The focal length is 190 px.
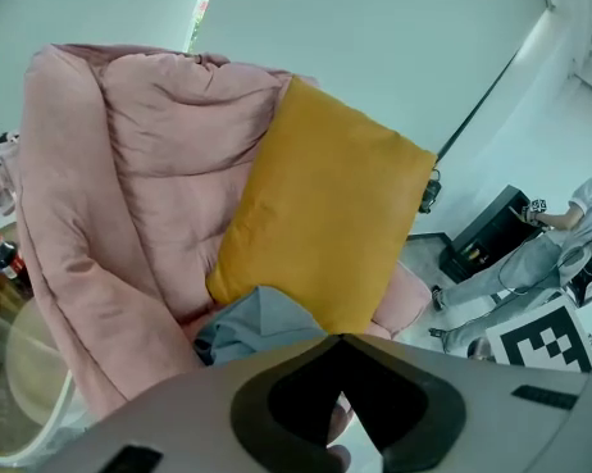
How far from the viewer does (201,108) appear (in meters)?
0.329

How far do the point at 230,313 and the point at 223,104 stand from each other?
1.292 feet

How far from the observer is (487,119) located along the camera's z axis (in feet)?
3.066

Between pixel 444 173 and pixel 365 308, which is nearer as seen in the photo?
pixel 365 308

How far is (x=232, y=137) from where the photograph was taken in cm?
39.5

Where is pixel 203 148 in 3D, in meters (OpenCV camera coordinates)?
(-0.190, -0.176, 0.368)

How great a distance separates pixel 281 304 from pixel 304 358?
238 millimetres

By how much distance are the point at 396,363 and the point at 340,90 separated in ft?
2.963

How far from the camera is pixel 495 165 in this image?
1178 mm

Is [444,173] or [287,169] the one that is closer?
[287,169]

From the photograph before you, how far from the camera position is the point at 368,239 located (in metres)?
0.340

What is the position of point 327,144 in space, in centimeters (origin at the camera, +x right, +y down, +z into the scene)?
(5.2, -16.6, 32.6)

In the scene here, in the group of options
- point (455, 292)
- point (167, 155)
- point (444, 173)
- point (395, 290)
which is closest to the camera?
point (167, 155)

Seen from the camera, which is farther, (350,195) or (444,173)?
(444,173)

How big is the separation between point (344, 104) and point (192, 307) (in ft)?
1.691

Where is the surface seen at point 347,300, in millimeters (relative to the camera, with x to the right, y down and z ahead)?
(100, 127, 359)

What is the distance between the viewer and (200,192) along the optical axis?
1.324 feet

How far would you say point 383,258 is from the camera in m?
0.352

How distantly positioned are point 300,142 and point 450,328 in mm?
1687

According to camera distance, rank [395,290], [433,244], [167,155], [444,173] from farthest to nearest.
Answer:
[433,244]
[444,173]
[395,290]
[167,155]

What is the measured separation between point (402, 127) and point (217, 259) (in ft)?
3.801

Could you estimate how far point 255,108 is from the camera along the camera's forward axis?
0.394 meters

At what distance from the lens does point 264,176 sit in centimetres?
34.3
